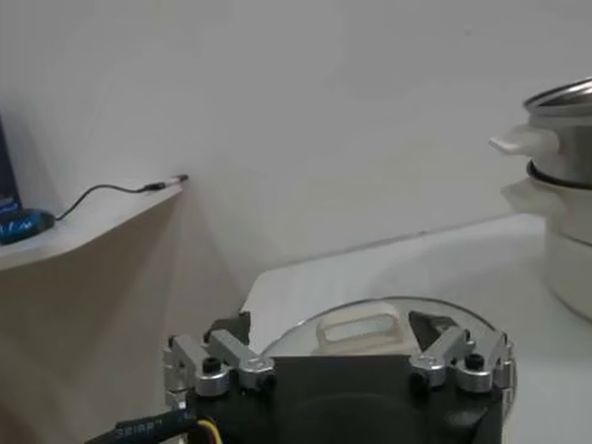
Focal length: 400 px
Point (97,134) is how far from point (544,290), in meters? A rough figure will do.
0.78 meters
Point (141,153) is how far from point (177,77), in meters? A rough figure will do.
0.16 meters
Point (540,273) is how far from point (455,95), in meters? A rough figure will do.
0.33 meters
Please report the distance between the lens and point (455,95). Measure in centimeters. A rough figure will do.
67 centimeters
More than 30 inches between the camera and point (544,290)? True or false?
False
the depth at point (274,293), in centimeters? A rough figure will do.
66 centimeters
